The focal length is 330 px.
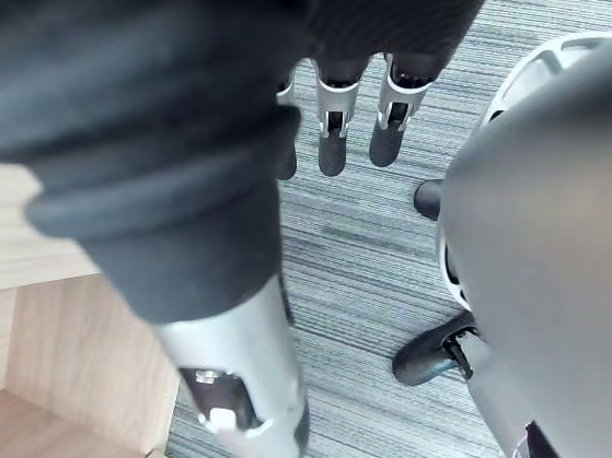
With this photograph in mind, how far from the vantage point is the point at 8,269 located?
0.26 m

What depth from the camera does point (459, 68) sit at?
549 mm

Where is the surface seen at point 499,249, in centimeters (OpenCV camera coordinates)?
(7.6, 0.8, 13.2)

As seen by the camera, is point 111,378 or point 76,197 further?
point 111,378

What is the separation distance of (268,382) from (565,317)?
0.10m

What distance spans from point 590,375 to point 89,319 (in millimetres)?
696

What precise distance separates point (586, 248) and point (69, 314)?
73.5 centimetres

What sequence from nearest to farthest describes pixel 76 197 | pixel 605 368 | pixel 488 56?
pixel 76 197
pixel 605 368
pixel 488 56

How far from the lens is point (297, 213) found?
23.59 inches

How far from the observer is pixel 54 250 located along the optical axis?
298 millimetres

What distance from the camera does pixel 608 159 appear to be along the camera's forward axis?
95mm

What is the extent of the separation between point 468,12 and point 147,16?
7.3 cm

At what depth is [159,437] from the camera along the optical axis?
609mm

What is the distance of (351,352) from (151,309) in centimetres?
58.4

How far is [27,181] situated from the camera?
10.41 inches

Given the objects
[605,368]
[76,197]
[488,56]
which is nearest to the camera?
[76,197]

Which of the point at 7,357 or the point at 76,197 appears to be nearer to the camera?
the point at 76,197

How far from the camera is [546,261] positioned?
0.11 m

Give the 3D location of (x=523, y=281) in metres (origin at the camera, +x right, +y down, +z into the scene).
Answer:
(0.079, 0.019, 0.123)

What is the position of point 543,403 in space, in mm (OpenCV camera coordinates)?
(94, 69, 130)

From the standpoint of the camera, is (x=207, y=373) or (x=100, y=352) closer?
(x=207, y=373)

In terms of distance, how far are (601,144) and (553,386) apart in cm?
8.6

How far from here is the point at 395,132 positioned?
0.621 feet
